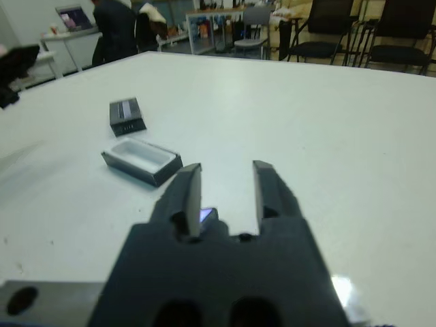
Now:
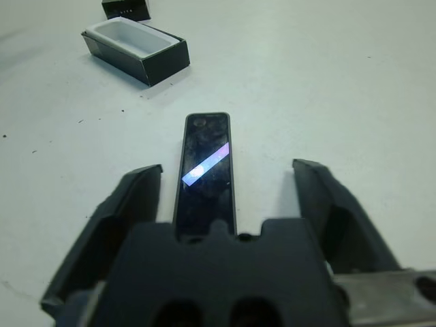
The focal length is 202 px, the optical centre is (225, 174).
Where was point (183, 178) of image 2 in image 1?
hidden
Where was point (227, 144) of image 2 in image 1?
hidden
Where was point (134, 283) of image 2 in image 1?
on the gripper
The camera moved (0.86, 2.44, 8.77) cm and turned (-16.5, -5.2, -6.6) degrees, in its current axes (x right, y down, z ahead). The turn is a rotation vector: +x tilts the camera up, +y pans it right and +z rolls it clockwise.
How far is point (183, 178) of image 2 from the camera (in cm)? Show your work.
Same point in image 1: hidden, so can't triangulate
Estimated depth: about 11.8 cm
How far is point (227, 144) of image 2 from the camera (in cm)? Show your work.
Same point in image 1: hidden, so can't triangulate
Estimated depth: about 13.0 cm
